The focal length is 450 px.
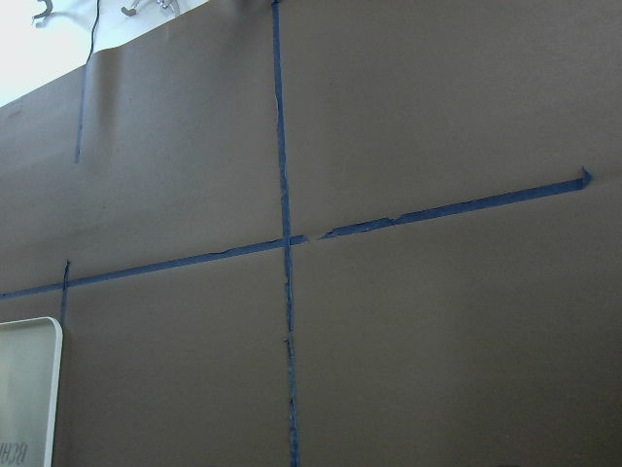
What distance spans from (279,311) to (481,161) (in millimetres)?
267

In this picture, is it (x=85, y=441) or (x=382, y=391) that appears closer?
(x=382, y=391)

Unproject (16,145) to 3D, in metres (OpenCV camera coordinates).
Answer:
(-0.567, -0.166, 0.857)

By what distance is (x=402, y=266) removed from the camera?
1.488 feet

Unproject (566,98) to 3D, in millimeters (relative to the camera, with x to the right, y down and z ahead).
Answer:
(236, -124, 416)

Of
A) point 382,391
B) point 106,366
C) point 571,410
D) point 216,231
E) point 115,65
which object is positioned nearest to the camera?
point 571,410

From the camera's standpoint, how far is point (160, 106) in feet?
2.240

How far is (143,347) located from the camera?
59.3cm

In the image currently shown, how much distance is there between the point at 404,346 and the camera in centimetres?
43.6

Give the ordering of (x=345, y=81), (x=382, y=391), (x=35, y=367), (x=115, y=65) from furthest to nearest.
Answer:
(x=115, y=65) → (x=35, y=367) → (x=345, y=81) → (x=382, y=391)

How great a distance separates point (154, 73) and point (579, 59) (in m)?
0.583

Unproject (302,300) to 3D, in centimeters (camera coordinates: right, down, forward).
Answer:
(-1.0, 7.6, 49.8)

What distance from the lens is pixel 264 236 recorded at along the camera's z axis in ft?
1.775

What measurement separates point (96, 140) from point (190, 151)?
216 mm

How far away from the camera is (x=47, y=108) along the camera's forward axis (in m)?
0.834

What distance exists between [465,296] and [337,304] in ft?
0.428

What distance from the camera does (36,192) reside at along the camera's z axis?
0.791 meters

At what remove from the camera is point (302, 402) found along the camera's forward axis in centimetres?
47.2

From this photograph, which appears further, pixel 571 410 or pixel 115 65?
pixel 115 65

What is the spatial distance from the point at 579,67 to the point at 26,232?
33.14 inches

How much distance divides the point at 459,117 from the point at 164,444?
505 millimetres

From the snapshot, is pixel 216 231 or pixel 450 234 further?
pixel 216 231

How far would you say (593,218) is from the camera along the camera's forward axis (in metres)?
0.385
